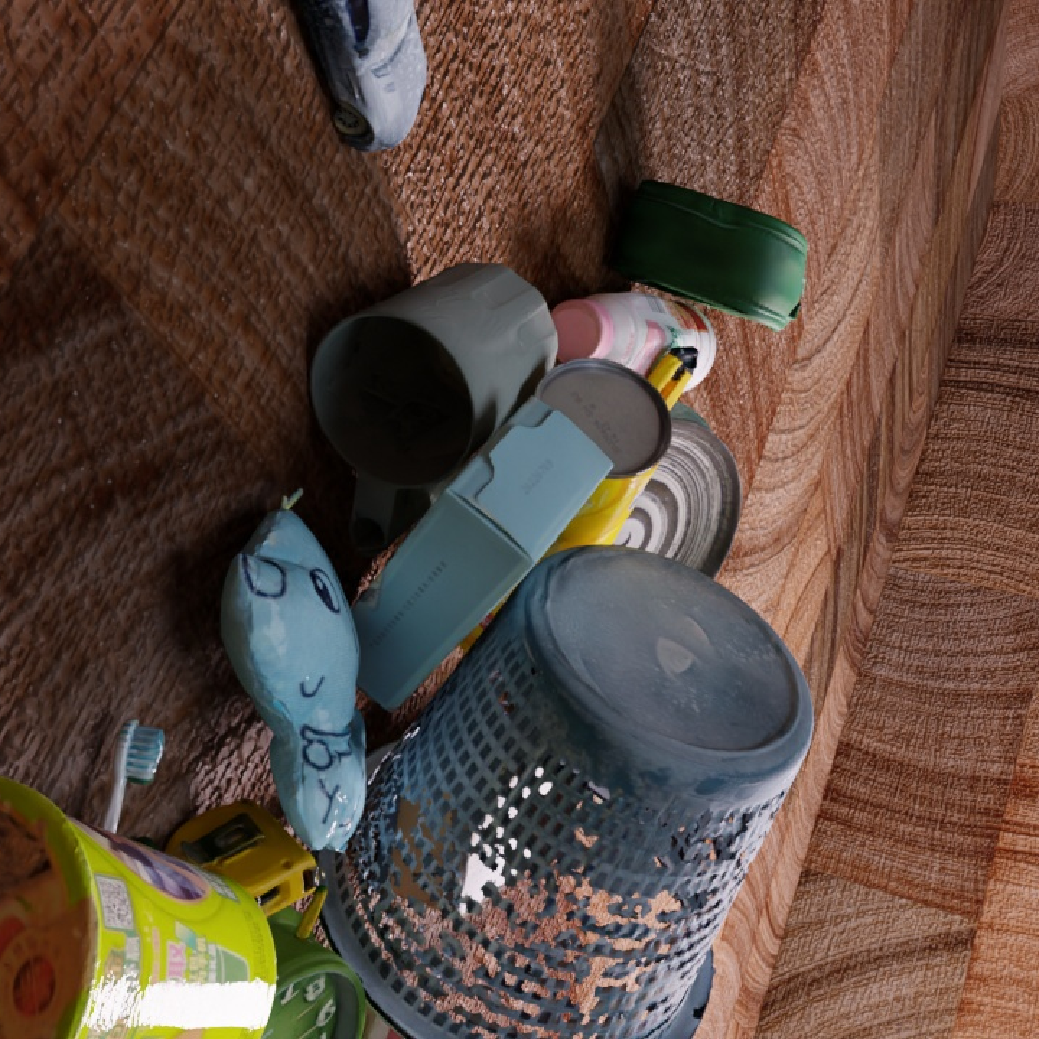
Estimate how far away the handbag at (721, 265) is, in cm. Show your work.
Edges: (617, 221), (805, 287)
True size ≈ 13.9 cm
Apparent size = √((805 - 617)² + (287 - 221)²) = 199 px
Focal length ≈ 1320 px
Distance = focal length · true size / apparent size = 1320 · 13.9 / 199 = 92.2 cm
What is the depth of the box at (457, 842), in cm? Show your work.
Edges: (362, 827), (562, 827)
True size ≈ 12.6 cm
Apparent size = 562 - 362 = 200 px
Distance = focal length · true size / apparent size = 1320 · 12.6 / 200 = 83.2 cm
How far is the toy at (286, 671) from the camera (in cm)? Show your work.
Edges: (253, 533), (357, 824)
True size ≈ 13.7 cm
Apparent size = √((357 - 253)² + (824 - 533)²) = 309 px
Distance = focal length · true size / apparent size = 1320 · 13.7 / 309 = 58.5 cm
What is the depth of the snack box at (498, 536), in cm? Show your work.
Edges: (582, 431), (357, 682)
True size ≈ 15.9 cm
Apparent size = √((582 - 357)² + (682 - 431)²) = 337 px
Distance = focal length · true size / apparent size = 1320 · 15.9 / 337 = 62.3 cm
